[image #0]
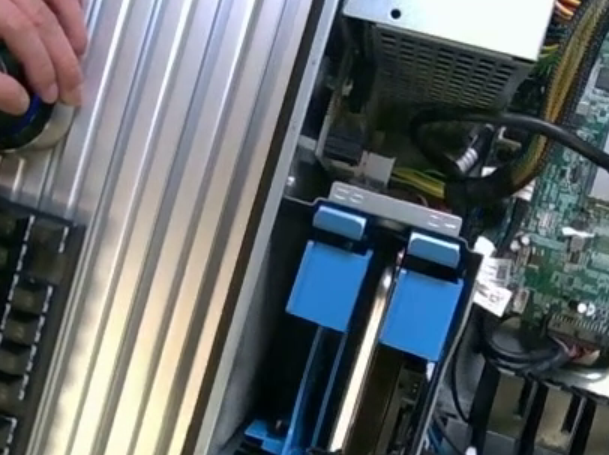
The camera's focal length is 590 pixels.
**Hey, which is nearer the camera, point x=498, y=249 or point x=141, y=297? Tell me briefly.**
That would be point x=498, y=249.

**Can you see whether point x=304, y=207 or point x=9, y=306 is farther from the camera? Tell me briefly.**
Point x=9, y=306 is further away.

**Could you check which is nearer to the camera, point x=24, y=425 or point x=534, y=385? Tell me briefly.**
Point x=534, y=385 is nearer the lens.

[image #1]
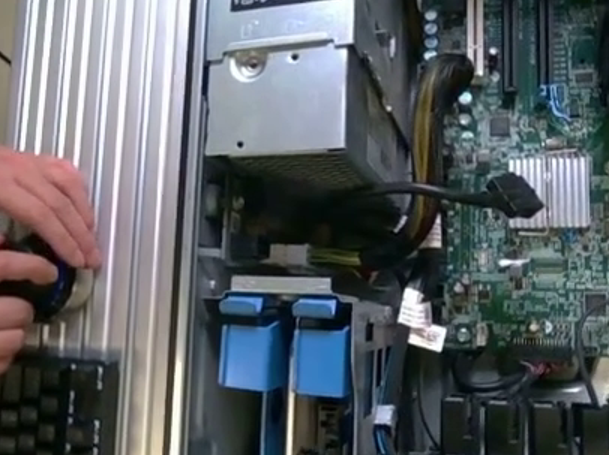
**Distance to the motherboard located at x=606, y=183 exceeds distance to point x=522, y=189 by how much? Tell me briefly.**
Roughly 46 millimeters farther from the camera.

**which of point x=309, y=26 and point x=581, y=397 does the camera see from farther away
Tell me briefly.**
Point x=581, y=397, I'd say.

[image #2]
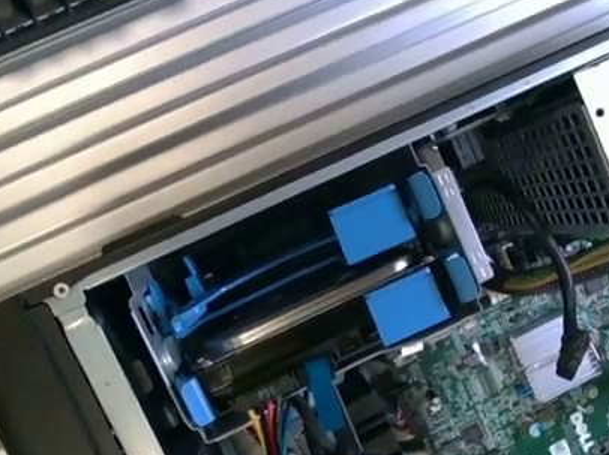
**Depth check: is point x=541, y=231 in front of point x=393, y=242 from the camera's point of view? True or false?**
False.

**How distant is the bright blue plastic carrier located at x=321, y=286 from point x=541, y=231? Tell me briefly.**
Straight line: 115 millimeters.

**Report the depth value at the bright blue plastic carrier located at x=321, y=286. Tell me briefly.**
Roughly 225 millimeters.

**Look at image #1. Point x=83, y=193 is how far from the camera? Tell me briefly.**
469 millimeters or so.

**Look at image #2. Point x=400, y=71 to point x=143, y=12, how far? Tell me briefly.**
I get 163 millimeters.

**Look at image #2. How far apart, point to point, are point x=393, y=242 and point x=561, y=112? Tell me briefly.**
About 83 millimeters, straight-line.

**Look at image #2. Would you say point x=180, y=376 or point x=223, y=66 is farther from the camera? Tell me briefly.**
The farther one is point x=223, y=66.

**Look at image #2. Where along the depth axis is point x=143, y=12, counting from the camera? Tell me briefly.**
364 millimeters, roughly.

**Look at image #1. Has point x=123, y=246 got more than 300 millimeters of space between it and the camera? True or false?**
True.

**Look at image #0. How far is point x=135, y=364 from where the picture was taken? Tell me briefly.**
377 millimeters or so.

